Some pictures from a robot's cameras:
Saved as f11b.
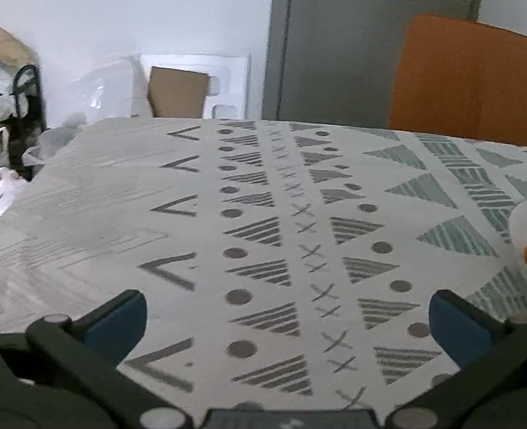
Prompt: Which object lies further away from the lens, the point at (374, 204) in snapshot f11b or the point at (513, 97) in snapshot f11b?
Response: the point at (513, 97) in snapshot f11b

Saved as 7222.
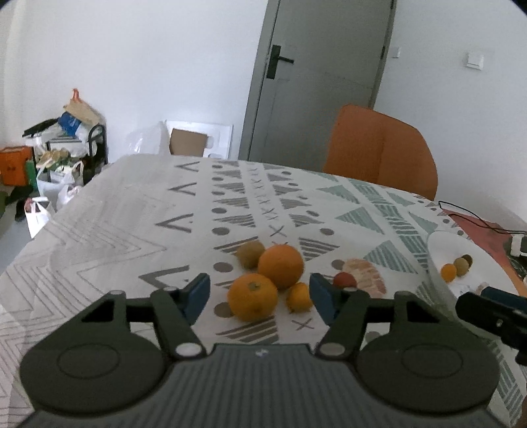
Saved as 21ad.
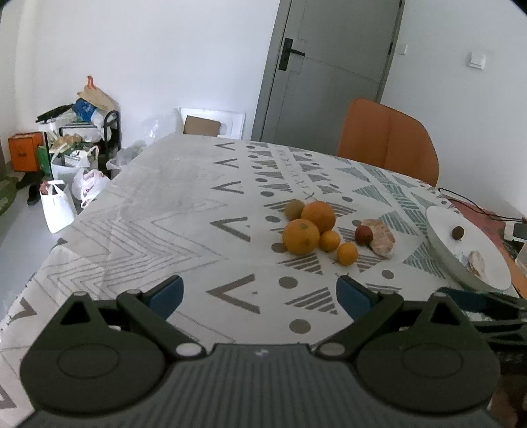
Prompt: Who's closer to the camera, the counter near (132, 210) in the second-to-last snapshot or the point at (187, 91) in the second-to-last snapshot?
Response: the counter near (132, 210) in the second-to-last snapshot

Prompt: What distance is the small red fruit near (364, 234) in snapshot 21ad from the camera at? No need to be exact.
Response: about 28 cm

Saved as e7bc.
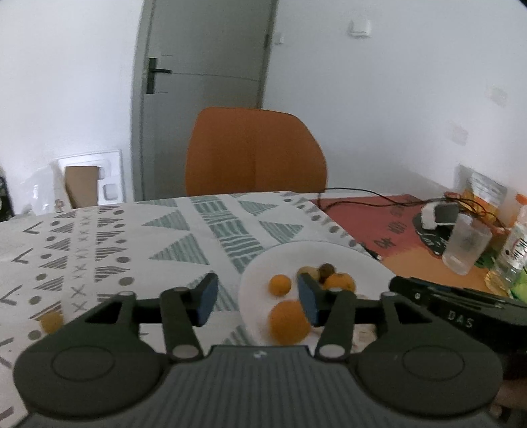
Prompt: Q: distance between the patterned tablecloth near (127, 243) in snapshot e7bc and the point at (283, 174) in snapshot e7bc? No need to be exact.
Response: about 58 cm

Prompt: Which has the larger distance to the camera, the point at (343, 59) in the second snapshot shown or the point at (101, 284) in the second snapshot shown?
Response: the point at (343, 59) in the second snapshot shown

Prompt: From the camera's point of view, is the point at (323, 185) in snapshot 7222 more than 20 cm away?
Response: yes

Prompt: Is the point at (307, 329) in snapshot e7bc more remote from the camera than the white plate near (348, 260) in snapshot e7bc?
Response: no

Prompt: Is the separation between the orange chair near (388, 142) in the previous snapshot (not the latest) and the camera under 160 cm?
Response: yes

